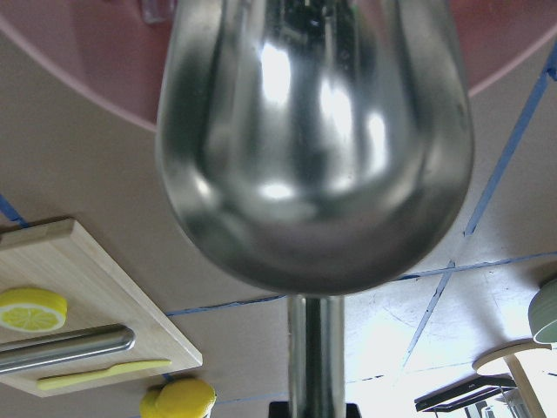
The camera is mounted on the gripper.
Estimate the camera's range to pixel (231, 145). No need to be exact.
=> 10 cm
Compare the depth of pixel (529, 167) and pixel (426, 241). Which is farther?
=> pixel (529, 167)
Is the camera more than 33 cm away from pixel (164, 35)? Yes or no?
=> no
What depth would a depth sensor at the camera report for pixel (216, 292)? No need to be exact.
=> 44 cm
Which one's nearer, pixel (52, 91) or pixel (439, 405)?
=> pixel (52, 91)
